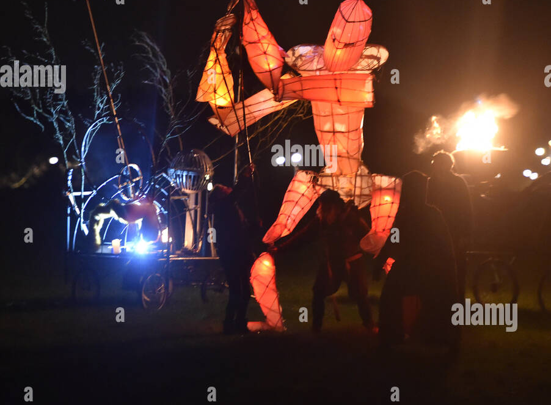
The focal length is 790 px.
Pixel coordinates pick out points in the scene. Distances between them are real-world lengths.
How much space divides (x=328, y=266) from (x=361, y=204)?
0.90 m

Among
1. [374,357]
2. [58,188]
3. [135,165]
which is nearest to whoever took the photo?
[374,357]

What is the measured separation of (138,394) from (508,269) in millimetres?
7990

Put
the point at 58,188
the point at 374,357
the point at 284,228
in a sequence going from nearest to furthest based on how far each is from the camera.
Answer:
1. the point at 374,357
2. the point at 284,228
3. the point at 58,188

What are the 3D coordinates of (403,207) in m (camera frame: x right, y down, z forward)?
(1.44, 0.06, 8.82)

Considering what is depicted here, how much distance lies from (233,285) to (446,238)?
2.89 meters

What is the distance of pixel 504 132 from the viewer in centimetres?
1576

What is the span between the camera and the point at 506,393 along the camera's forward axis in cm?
709

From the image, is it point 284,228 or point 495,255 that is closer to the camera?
point 284,228

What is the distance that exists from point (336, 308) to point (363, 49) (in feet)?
12.5

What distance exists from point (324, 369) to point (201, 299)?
5860 millimetres

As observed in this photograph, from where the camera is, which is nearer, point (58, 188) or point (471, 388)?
point (471, 388)

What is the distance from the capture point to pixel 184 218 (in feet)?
62.6

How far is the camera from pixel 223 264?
1022cm

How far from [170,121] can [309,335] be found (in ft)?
31.8

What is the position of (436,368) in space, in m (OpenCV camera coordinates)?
(1.68, 1.73, 8.17)

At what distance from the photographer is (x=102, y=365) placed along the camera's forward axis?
8.35 m

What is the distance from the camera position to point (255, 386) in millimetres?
7355

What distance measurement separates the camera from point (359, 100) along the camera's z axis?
9.72 meters

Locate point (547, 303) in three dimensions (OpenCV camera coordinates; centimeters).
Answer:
(462, 172, 1326)

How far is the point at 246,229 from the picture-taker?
10101 mm

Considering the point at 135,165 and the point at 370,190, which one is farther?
the point at 135,165

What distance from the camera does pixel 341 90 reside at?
31.6 ft
